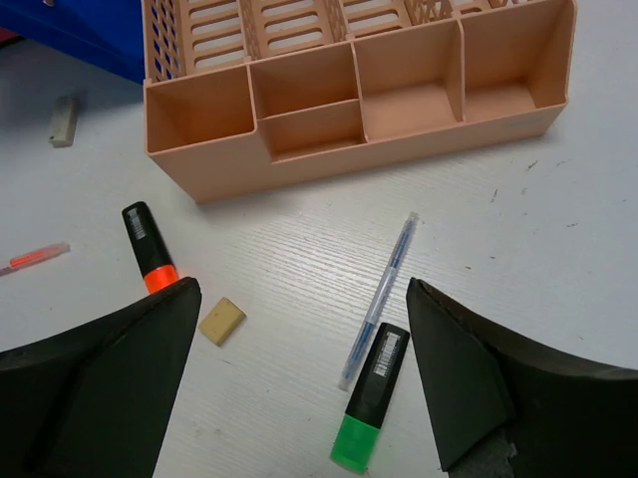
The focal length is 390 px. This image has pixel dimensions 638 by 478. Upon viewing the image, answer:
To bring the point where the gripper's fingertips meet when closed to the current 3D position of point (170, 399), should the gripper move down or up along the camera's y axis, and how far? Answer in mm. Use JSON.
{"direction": "down", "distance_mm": 33}

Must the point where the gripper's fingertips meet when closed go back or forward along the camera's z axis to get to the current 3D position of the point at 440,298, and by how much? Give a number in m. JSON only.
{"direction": "back", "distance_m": 0.028}

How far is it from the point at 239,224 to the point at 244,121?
0.306ft

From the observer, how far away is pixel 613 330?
288mm

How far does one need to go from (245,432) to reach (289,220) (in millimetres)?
174

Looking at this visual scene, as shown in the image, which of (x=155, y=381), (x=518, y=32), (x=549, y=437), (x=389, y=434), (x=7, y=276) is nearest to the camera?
(x=549, y=437)

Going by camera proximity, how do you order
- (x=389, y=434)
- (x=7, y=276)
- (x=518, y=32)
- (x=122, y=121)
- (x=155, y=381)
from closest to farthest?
(x=155, y=381) < (x=389, y=434) < (x=518, y=32) < (x=7, y=276) < (x=122, y=121)

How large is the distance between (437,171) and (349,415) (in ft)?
0.703

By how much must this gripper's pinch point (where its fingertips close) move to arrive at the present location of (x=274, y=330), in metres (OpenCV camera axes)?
(-0.030, 0.053, 0.167)

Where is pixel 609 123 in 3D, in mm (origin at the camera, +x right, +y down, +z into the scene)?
(255, -107, 340)

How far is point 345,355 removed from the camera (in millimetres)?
304

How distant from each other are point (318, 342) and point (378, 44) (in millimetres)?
237

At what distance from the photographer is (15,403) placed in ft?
0.198

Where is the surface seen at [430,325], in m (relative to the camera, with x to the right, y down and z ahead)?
(0.035, 0.025, 0.122)

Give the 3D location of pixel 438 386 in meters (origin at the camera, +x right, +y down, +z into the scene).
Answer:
(0.035, 0.042, 0.114)

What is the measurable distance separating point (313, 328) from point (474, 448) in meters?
0.230

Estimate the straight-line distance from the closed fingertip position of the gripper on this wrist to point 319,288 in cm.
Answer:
17.5

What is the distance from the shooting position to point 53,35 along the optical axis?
0.331 m

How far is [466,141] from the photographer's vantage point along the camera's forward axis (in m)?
0.335

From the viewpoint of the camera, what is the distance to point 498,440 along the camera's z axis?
0.076m

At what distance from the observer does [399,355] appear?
29.0cm

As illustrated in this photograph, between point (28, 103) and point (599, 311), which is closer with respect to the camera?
point (599, 311)

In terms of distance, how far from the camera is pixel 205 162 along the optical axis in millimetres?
301

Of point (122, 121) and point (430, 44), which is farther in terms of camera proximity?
point (122, 121)

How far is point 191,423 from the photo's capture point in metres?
0.302

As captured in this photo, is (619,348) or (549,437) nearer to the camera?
(549,437)

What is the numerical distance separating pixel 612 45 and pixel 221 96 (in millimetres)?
366
